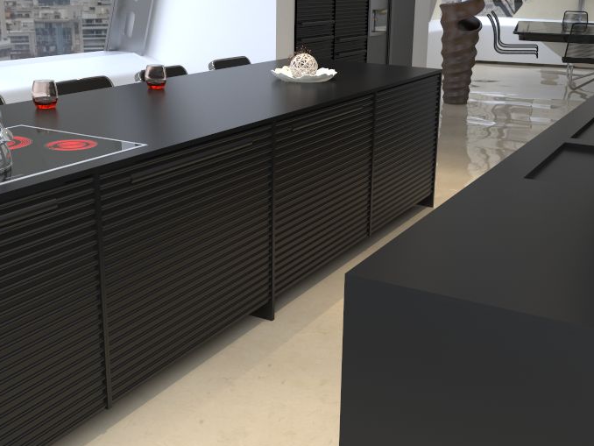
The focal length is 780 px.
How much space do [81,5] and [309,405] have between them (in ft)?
13.9

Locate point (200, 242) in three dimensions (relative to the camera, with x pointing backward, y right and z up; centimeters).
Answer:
(-271, -33, -7)

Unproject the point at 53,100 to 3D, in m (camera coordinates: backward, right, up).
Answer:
(-3.04, -0.94, 0.48)

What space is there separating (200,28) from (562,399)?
5078mm

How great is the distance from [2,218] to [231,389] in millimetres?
1094

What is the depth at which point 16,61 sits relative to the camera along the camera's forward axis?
215 inches

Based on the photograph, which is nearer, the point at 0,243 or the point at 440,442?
the point at 440,442

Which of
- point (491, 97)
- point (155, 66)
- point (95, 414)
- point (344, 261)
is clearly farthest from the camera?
point (491, 97)

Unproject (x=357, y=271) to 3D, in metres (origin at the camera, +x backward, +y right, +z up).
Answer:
(-1.47, 0.11, -0.09)

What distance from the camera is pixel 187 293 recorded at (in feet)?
8.81

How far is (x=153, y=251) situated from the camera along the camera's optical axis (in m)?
2.50

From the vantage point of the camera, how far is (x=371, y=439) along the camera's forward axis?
153 centimetres

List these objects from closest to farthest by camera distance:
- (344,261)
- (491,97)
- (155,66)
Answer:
(155,66) < (344,261) < (491,97)

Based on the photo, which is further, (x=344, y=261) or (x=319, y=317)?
(x=344, y=261)

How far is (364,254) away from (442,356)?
2602mm

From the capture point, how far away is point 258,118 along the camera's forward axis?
2.93 meters

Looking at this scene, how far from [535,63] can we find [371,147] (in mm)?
9837

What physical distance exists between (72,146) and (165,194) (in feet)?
1.04

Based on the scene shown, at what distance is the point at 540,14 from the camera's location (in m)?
12.5

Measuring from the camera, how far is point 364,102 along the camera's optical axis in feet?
12.1

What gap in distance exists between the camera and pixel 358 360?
4.90 feet

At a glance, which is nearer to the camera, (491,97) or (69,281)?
(69,281)

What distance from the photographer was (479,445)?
141 centimetres
